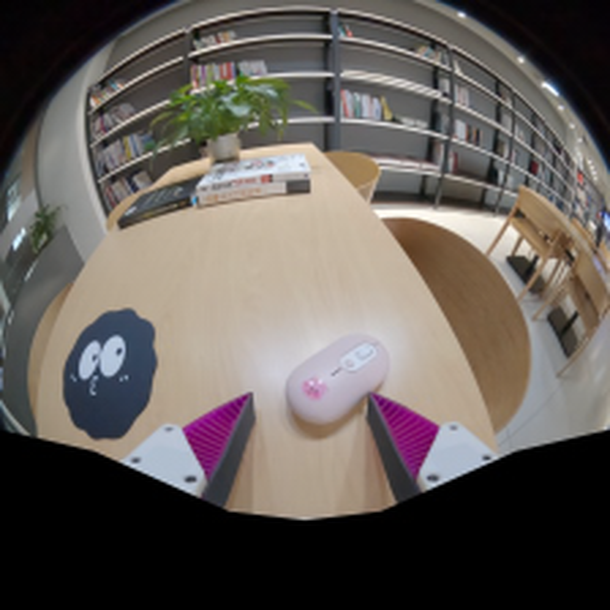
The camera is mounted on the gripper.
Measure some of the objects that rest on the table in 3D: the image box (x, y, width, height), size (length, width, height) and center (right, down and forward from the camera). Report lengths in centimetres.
pink computer mouse: [286, 335, 103, 90], [9.6, 5.4, 3.9], [3.0, 6.5, 19.9] cm

